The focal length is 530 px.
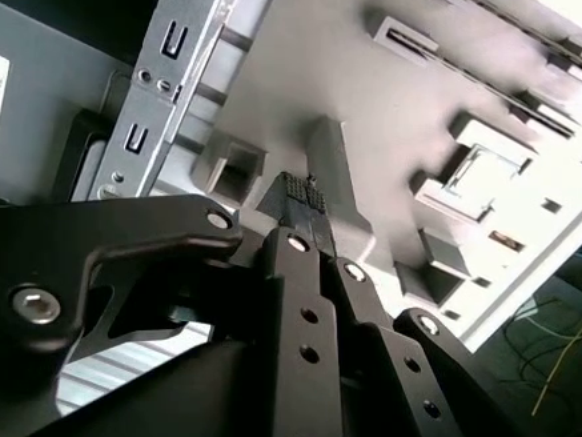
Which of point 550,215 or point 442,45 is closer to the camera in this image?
point 442,45

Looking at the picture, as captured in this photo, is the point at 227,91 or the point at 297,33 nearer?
the point at 297,33

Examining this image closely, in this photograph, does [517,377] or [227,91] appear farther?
[517,377]

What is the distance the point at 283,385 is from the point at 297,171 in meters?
0.31

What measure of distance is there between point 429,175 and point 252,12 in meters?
0.16

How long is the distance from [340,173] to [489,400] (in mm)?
191

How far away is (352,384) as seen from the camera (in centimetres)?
9.7

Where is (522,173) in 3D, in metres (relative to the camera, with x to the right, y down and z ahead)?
(0.157, -0.030, 0.368)

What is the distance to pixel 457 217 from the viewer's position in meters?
0.39

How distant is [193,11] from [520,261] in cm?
35.2

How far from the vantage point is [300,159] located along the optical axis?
0.37 meters

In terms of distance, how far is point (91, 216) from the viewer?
9.4 centimetres

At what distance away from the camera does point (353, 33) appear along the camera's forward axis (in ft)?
1.09

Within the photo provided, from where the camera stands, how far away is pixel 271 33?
0.33 m

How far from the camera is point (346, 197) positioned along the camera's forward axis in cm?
26.3

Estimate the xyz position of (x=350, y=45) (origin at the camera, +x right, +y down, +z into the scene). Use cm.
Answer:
(3.7, -10.7, 33.7)

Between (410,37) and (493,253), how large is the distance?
0.20 meters

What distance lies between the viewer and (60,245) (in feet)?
0.27

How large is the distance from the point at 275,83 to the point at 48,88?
0.588 ft

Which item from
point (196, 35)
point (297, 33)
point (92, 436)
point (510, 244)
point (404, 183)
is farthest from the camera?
point (510, 244)

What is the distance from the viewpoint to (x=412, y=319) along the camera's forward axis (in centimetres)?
12.2

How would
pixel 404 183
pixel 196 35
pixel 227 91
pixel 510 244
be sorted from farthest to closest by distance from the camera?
pixel 510 244 → pixel 404 183 → pixel 227 91 → pixel 196 35

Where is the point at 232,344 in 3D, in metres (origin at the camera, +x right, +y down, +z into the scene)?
(-0.010, 0.022, 0.089)
